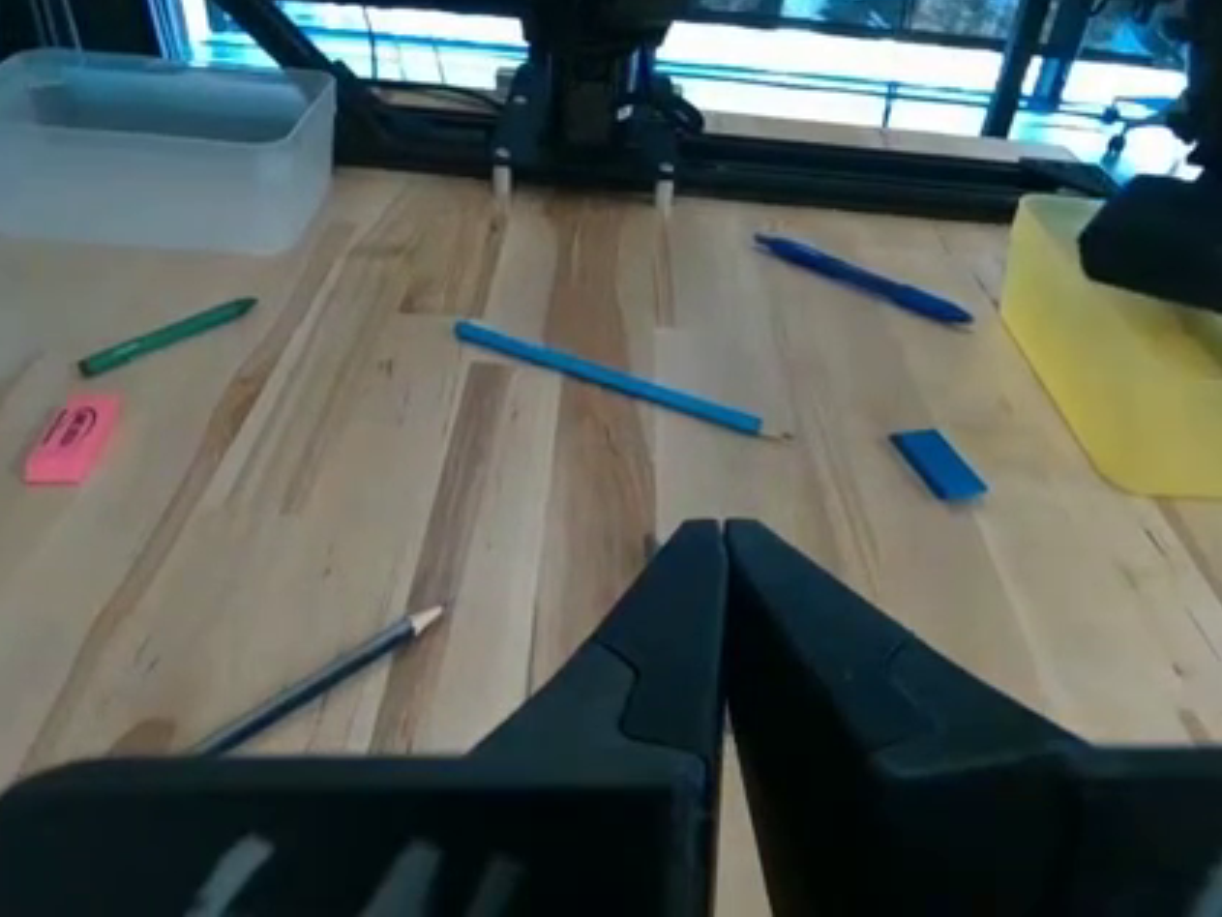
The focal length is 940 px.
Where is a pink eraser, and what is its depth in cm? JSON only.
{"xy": [74, 442], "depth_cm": 37.7}
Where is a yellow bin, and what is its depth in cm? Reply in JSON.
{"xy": [1220, 407], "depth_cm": 38.5}
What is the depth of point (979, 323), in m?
0.54
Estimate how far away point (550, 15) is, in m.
0.58
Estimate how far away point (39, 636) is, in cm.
30.2
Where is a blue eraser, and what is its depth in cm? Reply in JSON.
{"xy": [930, 454], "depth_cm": 42.2}
